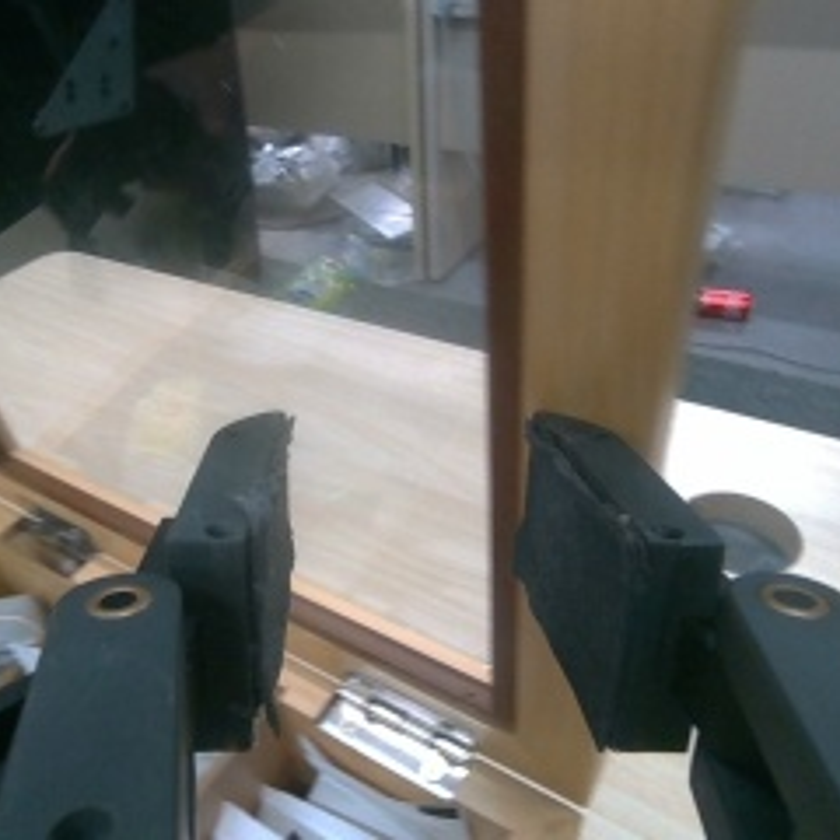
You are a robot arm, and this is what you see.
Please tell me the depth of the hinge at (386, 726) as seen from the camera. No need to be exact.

approx. 8 in

